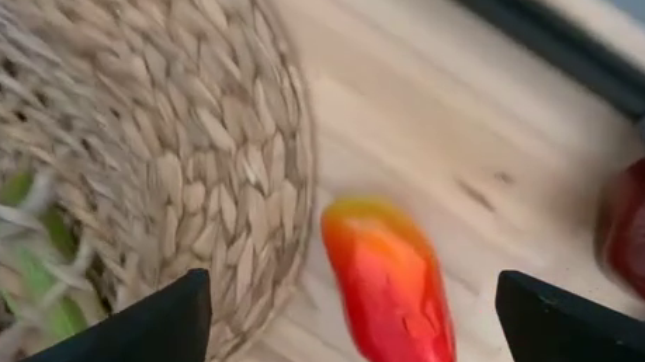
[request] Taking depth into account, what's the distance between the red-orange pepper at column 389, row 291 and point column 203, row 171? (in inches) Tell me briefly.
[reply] About 5.4 inches, straight-line.
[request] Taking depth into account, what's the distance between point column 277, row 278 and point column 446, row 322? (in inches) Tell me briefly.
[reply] About 4.2 inches, straight-line.
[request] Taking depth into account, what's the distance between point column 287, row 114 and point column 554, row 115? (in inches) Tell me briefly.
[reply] About 6.1 inches, straight-line.
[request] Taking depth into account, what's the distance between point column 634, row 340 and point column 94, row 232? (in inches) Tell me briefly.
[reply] About 11.8 inches, straight-line.
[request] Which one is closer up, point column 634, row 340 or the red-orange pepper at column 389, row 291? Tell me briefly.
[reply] That's point column 634, row 340.
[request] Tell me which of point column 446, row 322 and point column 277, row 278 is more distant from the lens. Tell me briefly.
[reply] That would be point column 277, row 278.
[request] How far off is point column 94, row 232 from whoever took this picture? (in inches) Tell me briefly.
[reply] It's roughly 11.6 inches from the lens.
